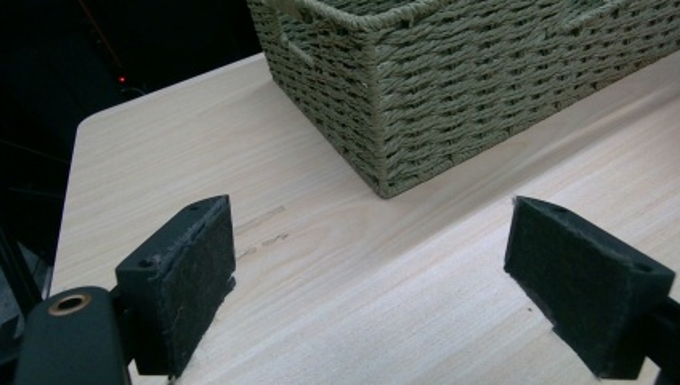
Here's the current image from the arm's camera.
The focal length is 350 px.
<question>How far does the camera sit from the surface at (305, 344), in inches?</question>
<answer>7.3 in</answer>
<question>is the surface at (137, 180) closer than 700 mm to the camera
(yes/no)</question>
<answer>yes</answer>
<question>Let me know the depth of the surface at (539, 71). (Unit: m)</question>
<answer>0.250 m</answer>
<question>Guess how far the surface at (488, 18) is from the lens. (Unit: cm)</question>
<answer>20.6 cm</answer>
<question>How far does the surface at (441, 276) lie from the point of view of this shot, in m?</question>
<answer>0.200 m</answer>
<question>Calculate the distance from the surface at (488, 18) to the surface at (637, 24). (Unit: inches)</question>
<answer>6.4 in</answer>
